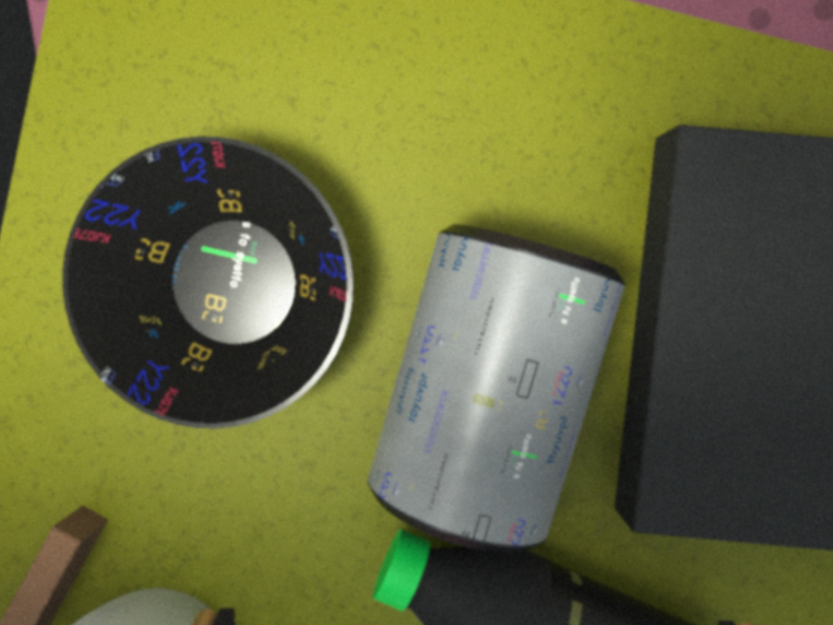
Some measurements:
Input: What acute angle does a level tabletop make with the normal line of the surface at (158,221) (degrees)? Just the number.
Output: 35
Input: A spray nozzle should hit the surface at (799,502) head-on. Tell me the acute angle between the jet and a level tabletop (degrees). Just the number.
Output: 90
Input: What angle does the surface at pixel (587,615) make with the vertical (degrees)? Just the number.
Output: 42
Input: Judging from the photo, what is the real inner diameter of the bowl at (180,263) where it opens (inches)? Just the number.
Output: 4
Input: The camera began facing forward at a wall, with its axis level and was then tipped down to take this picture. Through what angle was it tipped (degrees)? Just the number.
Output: 87
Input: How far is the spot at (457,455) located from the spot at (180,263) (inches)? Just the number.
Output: 6
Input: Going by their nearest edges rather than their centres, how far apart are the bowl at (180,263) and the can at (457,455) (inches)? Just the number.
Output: 1
